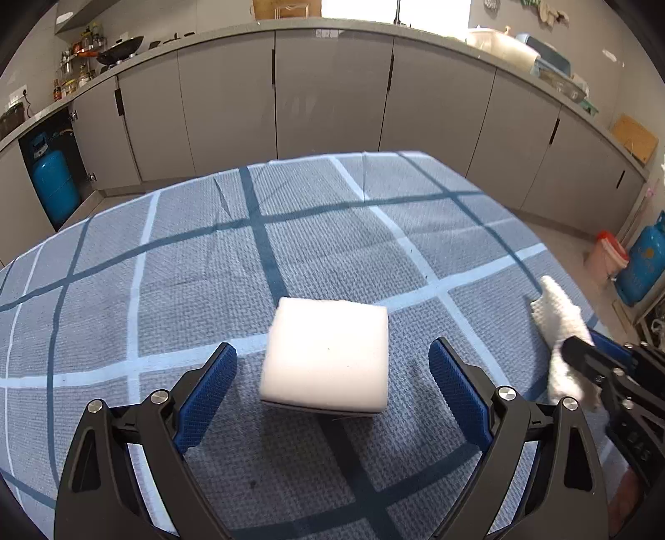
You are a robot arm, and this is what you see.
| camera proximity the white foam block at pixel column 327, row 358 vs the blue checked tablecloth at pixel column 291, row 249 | white foam block |
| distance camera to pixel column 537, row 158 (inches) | 34 |
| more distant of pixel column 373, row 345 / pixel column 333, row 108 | pixel column 333, row 108 |
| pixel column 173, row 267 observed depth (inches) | 6 |
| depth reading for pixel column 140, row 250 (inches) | 7 |
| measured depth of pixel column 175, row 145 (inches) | 37 |
